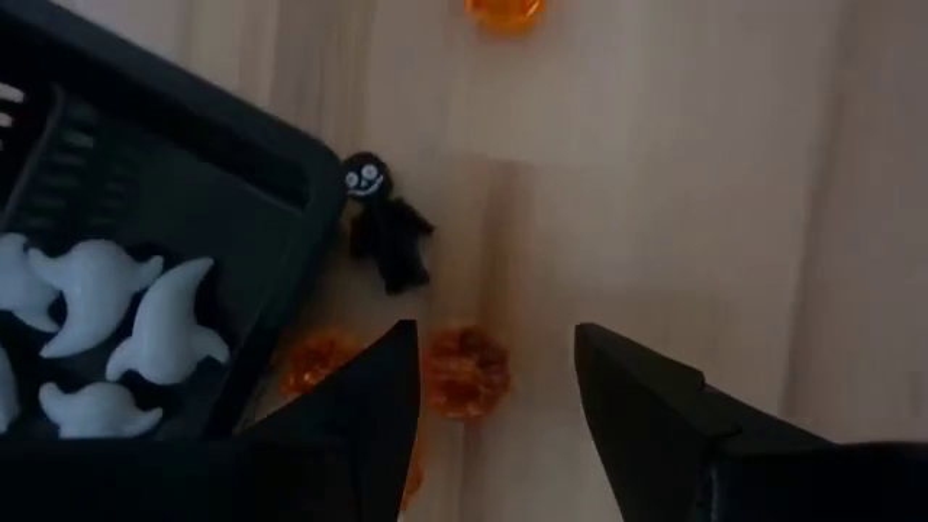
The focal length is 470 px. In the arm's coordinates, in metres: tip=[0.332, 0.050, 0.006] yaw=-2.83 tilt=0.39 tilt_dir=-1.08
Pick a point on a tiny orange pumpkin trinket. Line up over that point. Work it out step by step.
Tiny orange pumpkin trinket: pixel (469, 382)
Going straight down, the gripper lands at: (510, 341)
Offset right in the picture ≈ -0.011 m
Offset up in the picture ≈ -0.010 m
Picture right, in the arm's axes = (cos(yaw), sin(yaw)) = (cos(-2.83), sin(-2.83)) = (-0.952, -0.307)
Picture up, in the arm's axes = (-sin(yaw), cos(yaw)) = (0.307, -0.952)
Move = offset right × picture right + offset up × picture up = -0.011 × (-0.952, -0.307) + (-0.010) × (0.307, -0.952) = (0.007, 0.013) m
New position = tip + move = (0.332, 0.050) + (0.007, 0.013) = (0.339, 0.063) m
Length of the move = √(0.007² + 0.013²) = 0.015 m
Lined up already (within 0.02 m)? 0.015 < 0.02, so yes
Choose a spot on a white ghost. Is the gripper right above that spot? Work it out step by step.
White ghost: pixel (97, 276)
Going straight down, the gripper lands at: (510, 341)
Offset right in the picture ≈ -0.099 m
Offset up in the picture ≈ 0.016 m
Picture right, in the arm's axes = (cos(yaw), sin(yaw)) = (cos(-2.83), sin(-2.83)) = (-0.952, -0.307)
Picture up, in the arm's axes = (-sin(yaw), cos(yaw)) = (0.307, -0.952)
Move = offset right × picture right + offset up × picture up = -0.099 × (-0.952, -0.307) + 0.016 × (0.307, -0.952) = (0.099, 0.015) m
New position = tip + move = (0.332, 0.050) + (0.099, 0.015) = (0.431, 0.065) m
Length of the move = √(0.099² + 0.015²) = 0.100 m
Lined up (within 0.02 m)? 0.100 ≥ 0.02, so no
